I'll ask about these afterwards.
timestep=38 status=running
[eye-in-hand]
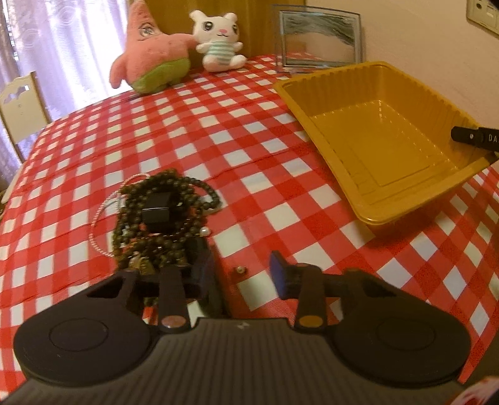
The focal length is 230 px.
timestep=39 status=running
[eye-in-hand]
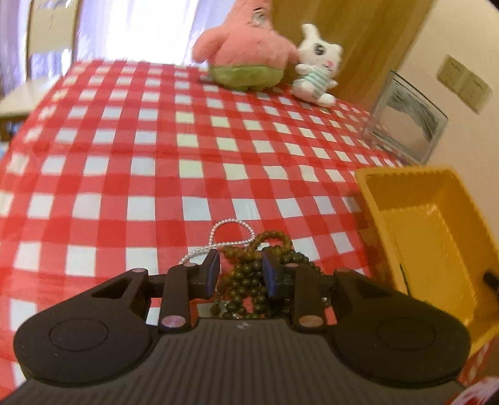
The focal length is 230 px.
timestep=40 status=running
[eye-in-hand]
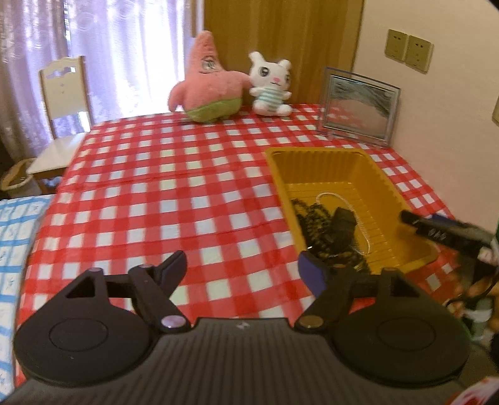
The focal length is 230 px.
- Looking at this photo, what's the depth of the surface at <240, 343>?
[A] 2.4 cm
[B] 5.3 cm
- [B]
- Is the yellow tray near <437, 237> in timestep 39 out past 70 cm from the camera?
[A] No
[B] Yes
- [A]
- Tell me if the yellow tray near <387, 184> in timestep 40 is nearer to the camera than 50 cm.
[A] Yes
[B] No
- [A]
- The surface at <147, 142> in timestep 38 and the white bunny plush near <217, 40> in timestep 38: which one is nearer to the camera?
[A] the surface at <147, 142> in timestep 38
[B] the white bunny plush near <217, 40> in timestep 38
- [A]
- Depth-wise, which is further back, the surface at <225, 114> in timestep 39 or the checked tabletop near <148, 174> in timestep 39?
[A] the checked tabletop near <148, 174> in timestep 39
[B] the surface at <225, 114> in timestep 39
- [B]
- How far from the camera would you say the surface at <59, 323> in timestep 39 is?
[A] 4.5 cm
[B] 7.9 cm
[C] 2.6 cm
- [A]
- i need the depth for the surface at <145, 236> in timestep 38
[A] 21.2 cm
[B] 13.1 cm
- [A]
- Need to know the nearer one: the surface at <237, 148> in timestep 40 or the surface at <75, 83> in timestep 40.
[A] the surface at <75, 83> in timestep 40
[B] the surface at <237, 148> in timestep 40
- [B]
